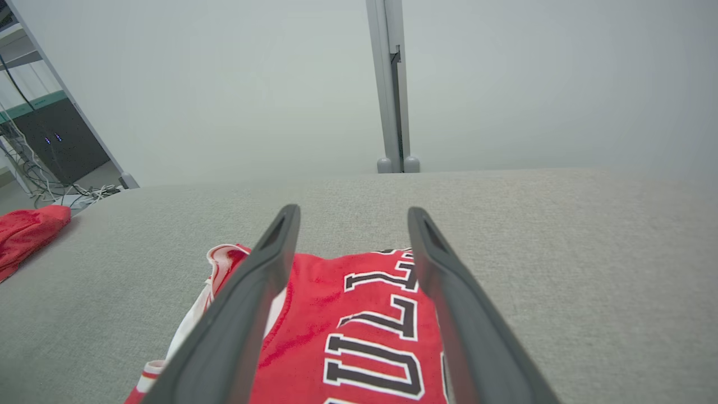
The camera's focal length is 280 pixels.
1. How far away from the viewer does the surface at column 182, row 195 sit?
49.7 cm
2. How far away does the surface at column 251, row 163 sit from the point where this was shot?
82.4 cm
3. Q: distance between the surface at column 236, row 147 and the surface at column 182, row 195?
34.1 cm
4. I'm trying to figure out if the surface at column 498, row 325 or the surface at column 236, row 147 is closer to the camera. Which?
the surface at column 498, row 325
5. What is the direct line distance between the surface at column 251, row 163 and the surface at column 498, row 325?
84.9 cm
